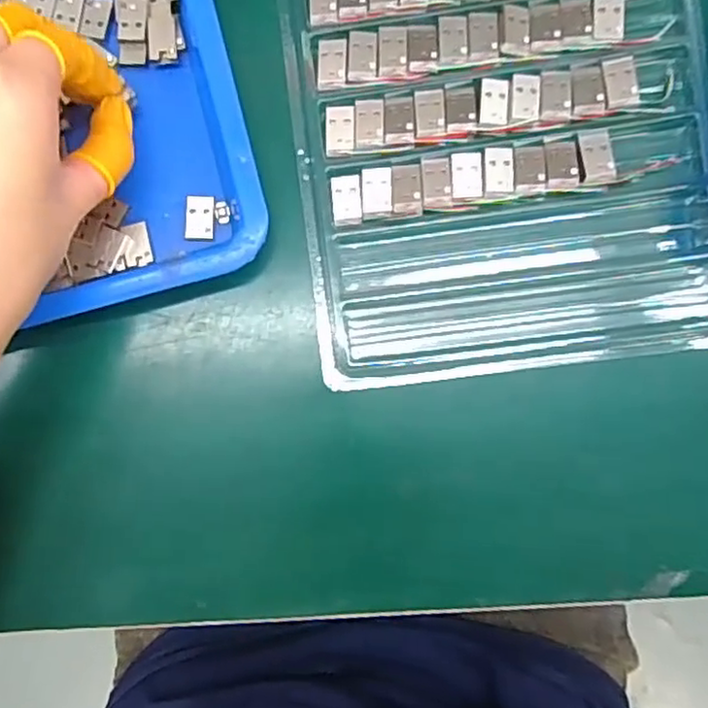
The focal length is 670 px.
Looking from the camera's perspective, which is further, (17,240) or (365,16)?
(365,16)

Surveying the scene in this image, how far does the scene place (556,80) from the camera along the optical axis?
290 millimetres

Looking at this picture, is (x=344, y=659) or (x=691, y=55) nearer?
(x=691, y=55)

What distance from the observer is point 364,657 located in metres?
0.403

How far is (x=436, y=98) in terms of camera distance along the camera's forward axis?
0.939 ft

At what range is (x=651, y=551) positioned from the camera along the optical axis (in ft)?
0.958

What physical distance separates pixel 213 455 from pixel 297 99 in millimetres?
156

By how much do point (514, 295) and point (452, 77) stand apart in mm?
93

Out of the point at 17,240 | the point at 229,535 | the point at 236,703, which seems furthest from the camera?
the point at 236,703

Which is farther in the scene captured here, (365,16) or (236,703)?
(236,703)

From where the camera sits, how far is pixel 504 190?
11.24 inches

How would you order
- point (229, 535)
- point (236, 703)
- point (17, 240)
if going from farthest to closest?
point (236, 703) > point (229, 535) > point (17, 240)

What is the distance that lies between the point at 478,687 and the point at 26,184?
0.354 metres

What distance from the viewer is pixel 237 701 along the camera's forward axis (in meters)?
0.382

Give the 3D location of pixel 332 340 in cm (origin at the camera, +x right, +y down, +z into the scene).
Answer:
(-1.2, -0.5, 28.4)

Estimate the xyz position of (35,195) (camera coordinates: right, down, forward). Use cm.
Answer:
(-10.5, -5.1, 20.7)

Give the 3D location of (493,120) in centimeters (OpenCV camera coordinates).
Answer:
(5.3, -9.3, 28.6)

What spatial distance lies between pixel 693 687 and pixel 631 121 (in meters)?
1.042

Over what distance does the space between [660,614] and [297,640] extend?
0.823 m

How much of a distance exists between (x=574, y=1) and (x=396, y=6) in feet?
0.232

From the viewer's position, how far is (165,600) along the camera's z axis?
0.273 metres

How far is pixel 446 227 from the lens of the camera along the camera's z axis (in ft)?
0.939

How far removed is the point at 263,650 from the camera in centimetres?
41.2
